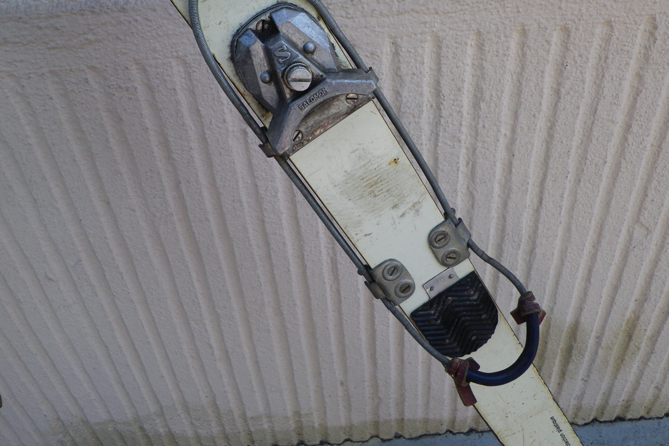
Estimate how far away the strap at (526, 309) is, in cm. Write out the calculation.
Opposite edges: (521, 295), (540, 324)
True size: about 3.3 cm
Size in the image = sqrt((540 - 521)^2 + (324 - 295)^2) = 35 px
Focal length: about 670 px
Depth = focal length * true size / size in the image = 670 * 3.3 / 35 = 63.2 cm
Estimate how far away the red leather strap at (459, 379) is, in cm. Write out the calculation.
Opposite edges: (453, 358), (476, 402)
True size: about 4.9 cm
Size in the image = sqrt((476 - 453)^2 + (402 - 358)^2) = 50 px
Depth = focal length * true size / size in the image = 670 * 4.9 / 50 = 65.7 cm
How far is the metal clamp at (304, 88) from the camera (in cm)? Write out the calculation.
Opposite edges: (256, 15), (332, 126)
True size: about 8.8 cm
Size in the image = sqrt((332 - 256)^2 + (126 - 15)^2) = 135 px
Depth = focal length * true size / size in the image = 670 * 8.8 / 135 = 43.7 cm
